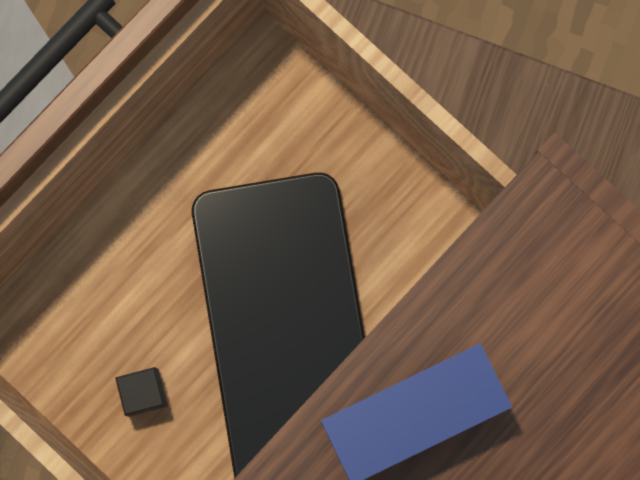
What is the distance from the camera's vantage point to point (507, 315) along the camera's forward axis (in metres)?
0.817

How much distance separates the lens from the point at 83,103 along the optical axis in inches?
33.16

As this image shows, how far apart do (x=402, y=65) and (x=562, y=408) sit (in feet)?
1.165

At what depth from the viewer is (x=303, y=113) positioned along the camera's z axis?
3.153ft

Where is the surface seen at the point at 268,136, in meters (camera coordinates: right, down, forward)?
(-0.026, -0.053, 0.960)

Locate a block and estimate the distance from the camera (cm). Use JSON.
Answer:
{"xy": [141, 392], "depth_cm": 92.2}

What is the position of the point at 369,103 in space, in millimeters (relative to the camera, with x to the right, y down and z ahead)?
(25, -69, 953)

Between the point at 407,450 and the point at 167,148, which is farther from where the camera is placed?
the point at 167,148

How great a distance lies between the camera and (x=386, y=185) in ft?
3.139

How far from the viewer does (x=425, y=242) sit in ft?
3.127

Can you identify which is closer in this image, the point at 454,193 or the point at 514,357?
the point at 514,357

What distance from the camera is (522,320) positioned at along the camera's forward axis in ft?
2.680

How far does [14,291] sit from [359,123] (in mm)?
195

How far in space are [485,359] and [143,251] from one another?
0.235 metres

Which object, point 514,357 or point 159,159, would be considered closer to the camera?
point 514,357

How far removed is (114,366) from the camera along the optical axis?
3.105 ft

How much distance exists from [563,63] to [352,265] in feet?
3.569

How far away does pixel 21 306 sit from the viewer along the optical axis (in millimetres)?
950
